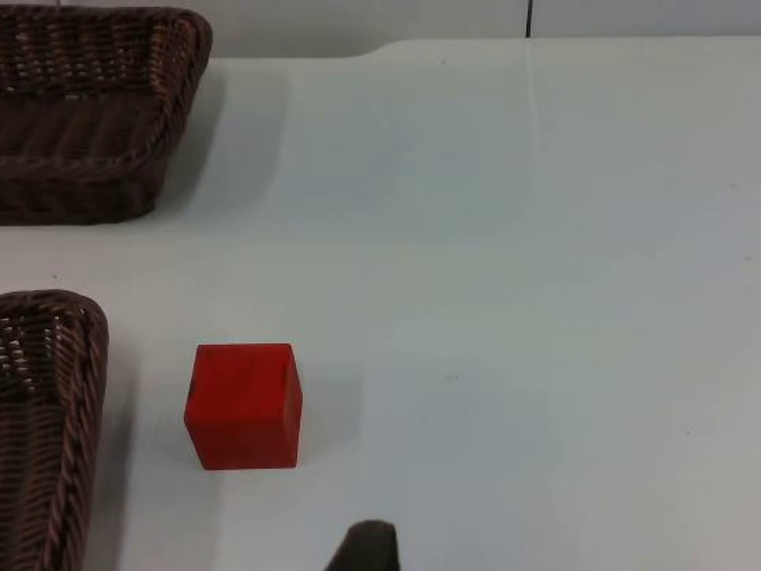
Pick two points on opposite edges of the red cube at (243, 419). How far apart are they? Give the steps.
Real size: about 6.7 cm
Edge pixels: (243, 344), (243, 469)
Apparent size = 469 - 344 = 125 px
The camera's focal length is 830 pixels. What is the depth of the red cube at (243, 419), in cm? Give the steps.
Distance = focal length * real size / apparent size = 830 * 6.7 / 125 = 44.5 cm
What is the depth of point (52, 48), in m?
0.632
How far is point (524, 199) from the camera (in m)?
0.585
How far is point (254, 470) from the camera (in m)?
0.444
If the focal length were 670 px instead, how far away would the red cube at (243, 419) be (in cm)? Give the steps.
Distance = focal length * real size / apparent size = 670 * 6.7 / 125 = 35.9 cm
